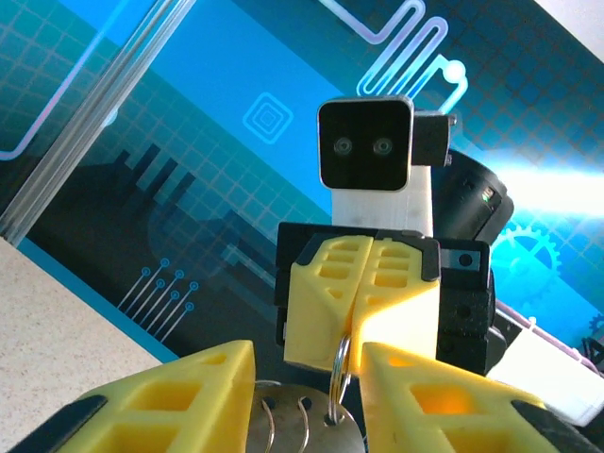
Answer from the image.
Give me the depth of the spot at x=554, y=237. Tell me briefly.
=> Around 69.4 centimeters.
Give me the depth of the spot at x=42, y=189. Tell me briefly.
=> Around 68.5 centimeters.
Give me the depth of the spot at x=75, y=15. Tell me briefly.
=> Around 52.8 centimeters.
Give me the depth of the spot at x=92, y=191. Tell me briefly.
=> Around 71.3 centimeters.
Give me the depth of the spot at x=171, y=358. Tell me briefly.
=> Around 71.9 centimeters.
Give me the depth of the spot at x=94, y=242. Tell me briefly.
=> Around 72.2 centimeters.
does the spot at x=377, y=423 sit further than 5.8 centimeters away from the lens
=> Yep.
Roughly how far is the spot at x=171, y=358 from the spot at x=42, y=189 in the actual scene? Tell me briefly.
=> That's roughly 40.4 centimeters.
